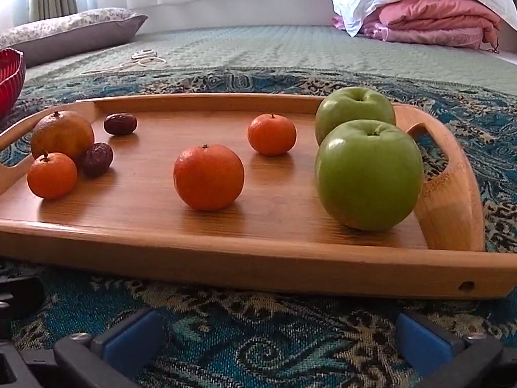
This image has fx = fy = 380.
farther from viewpoint the tangerine at (x=208, y=172) vs the red bowl: red bowl
gripper opening for the green fruit at (x=369, y=168) (cm): 5.4
the tangerine at (x=208, y=172) - width (cm): 4.0
distance camera to the green fruit at (x=369, y=168) (cm): 17.1
